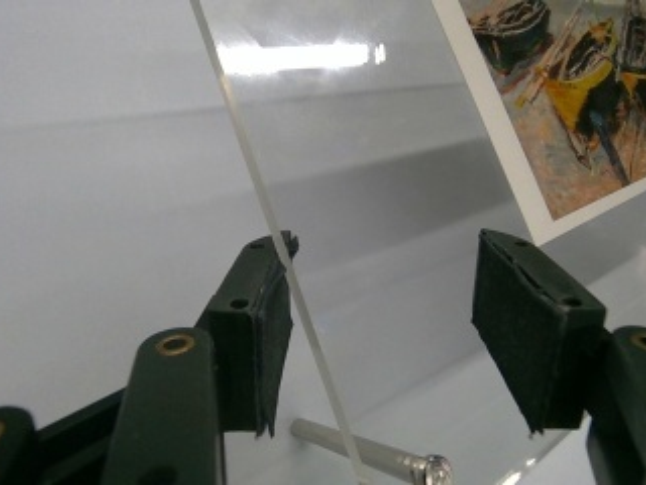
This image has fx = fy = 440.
what's the gap in depth from the spot at pixel 103,298 to the spot at pixel 243,241
3.1 centimetres.

Give the 3D distance separating the spot at pixel 103,298 and the spot at pixel 174,281.
2.5 centimetres.

Give me the depth of the spot at pixel 342,461.
[a] 14.3 centimetres [b] 9.9 centimetres
[a]

Quick one: depth of the spot at pixel 53,273?
[a] 32.2 centimetres [b] 15.8 centimetres [c] 65.6 centimetres
[b]

Tell me the distance from the viewpoint to the spot at pixel 103,294.
[a] 15.9 centimetres [b] 8.0 centimetres [c] 31.6 centimetres [d] 4.0 centimetres
[a]

Estimate the distance between the camera and the spot at pixel 174,249.
[a] 17.7 centimetres [b] 33.6 centimetres
[a]

Depth of the spot at pixel 174,281 from the viewer?
[a] 16.9 centimetres [b] 10.8 centimetres [c] 26.3 centimetres [d] 7.0 centimetres
[a]

